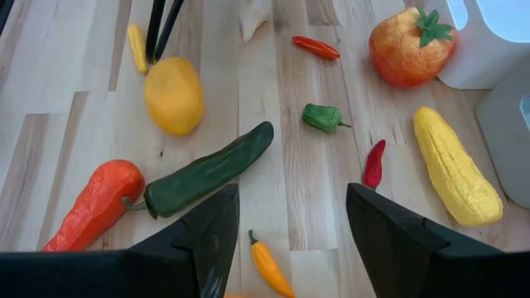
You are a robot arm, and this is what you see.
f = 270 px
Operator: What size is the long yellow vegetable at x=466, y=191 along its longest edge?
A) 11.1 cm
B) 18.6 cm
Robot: A) 11.1 cm
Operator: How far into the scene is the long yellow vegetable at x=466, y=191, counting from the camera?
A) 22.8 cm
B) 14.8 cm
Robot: A) 22.8 cm
